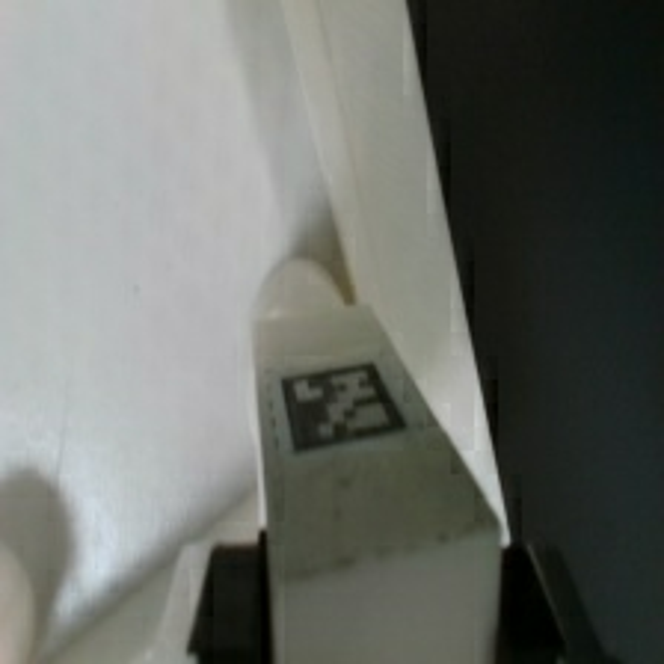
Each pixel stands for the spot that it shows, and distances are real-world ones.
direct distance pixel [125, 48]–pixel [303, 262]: 6.0 centimetres
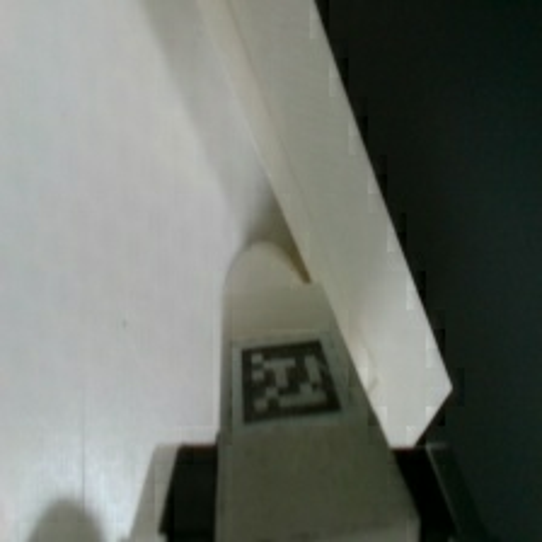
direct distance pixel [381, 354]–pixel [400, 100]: 5.7 centimetres
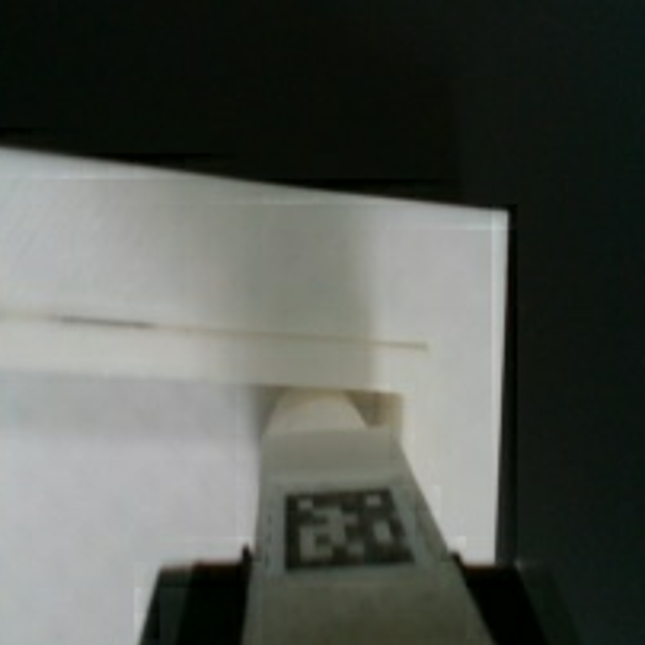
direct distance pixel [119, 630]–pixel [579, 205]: 15.9 centimetres
